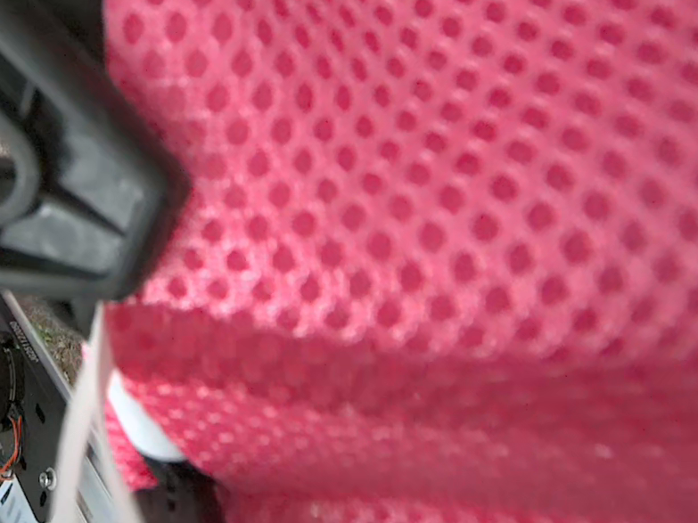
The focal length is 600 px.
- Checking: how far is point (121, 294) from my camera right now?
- 2 inches
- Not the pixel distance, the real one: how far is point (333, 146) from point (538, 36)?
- 1 inch
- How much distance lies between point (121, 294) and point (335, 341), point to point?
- 1 inch
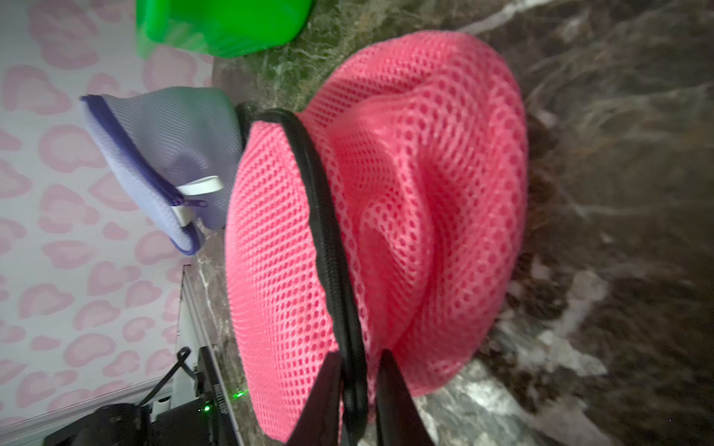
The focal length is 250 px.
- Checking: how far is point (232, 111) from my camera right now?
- 11 inches
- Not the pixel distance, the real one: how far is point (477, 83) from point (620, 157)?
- 2 inches
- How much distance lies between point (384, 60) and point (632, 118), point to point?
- 3 inches
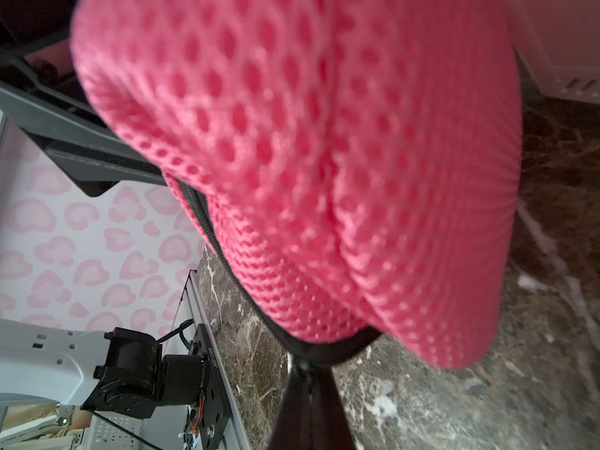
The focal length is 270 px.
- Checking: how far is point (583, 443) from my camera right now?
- 4 inches
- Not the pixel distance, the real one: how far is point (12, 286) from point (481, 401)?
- 31 inches
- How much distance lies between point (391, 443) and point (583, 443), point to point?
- 4 inches
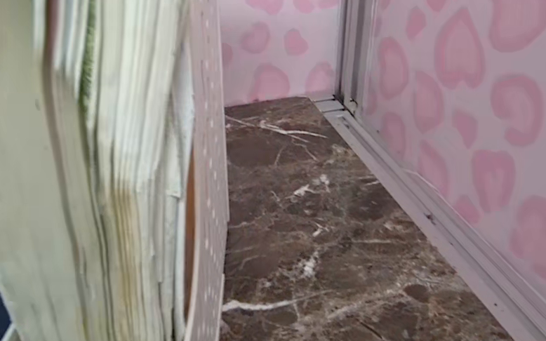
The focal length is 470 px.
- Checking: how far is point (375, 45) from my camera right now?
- 24 inches
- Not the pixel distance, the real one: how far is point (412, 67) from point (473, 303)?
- 11 inches
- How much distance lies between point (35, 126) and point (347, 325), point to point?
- 10 inches
